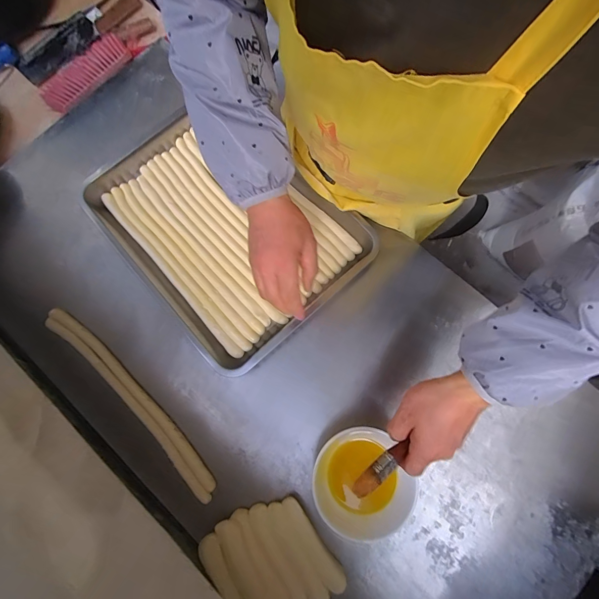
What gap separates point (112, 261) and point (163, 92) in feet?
1.208

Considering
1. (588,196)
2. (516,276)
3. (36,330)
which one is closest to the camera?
(36,330)

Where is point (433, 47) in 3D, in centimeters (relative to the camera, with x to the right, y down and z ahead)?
(8.2, -15.6, 20.0)

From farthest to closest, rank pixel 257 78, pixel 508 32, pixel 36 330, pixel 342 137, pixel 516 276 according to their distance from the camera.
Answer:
1. pixel 516 276
2. pixel 36 330
3. pixel 257 78
4. pixel 342 137
5. pixel 508 32

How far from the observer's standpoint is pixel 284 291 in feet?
1.279

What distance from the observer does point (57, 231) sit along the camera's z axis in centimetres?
61.1

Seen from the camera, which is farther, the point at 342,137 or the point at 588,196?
the point at 588,196

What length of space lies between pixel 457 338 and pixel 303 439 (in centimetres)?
31.2

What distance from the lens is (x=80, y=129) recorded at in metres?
0.642

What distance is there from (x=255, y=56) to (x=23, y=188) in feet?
1.882

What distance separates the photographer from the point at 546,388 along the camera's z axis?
0.313m

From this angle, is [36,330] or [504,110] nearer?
[504,110]

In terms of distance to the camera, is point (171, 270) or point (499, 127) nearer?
point (499, 127)

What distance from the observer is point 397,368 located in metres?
0.658

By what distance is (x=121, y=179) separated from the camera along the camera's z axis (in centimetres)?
59.8

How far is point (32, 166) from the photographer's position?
65.2 centimetres

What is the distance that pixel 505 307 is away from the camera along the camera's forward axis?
1.175 feet

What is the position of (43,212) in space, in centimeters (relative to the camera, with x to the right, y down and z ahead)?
(-49.5, -16.8, 62.5)

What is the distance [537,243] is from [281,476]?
44.36 inches

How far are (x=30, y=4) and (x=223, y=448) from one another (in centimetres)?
104.7

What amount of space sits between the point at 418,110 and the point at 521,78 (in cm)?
6.6

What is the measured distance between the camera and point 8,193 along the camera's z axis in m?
0.623

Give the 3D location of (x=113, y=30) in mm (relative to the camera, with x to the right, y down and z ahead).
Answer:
(-409, -593, 714)
